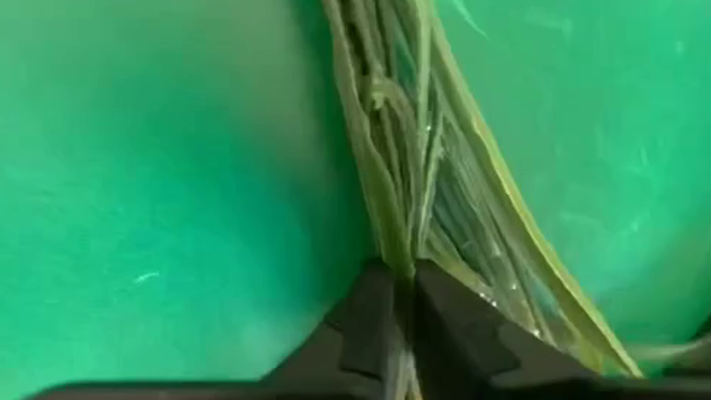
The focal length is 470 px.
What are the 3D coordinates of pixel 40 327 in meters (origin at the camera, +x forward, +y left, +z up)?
(0.089, 0.061, -0.025)

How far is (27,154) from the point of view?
8.4 centimetres

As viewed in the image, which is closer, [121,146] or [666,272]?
[121,146]

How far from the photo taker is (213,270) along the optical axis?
0.324ft

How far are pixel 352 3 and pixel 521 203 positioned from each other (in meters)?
0.062

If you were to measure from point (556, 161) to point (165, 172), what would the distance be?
0.095 meters

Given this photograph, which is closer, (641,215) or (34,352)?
(34,352)

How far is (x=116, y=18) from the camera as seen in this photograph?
85mm

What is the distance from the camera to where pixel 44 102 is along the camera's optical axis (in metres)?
0.083

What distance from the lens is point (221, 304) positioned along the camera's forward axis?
0.101 metres

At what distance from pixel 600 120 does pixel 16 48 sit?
0.131 meters

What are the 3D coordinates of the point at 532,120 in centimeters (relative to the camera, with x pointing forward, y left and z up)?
(11.8, -4.3, 2.0)

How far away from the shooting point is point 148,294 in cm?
9.5

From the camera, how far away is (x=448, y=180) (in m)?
0.104

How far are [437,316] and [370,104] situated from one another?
44 mm

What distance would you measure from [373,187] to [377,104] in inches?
0.69

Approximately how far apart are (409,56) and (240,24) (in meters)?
0.034

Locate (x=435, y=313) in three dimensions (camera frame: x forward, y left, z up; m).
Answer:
(0.081, -0.014, -0.019)

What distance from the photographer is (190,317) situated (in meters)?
0.099

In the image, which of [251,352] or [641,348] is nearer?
[251,352]

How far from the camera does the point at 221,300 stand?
10.1 centimetres
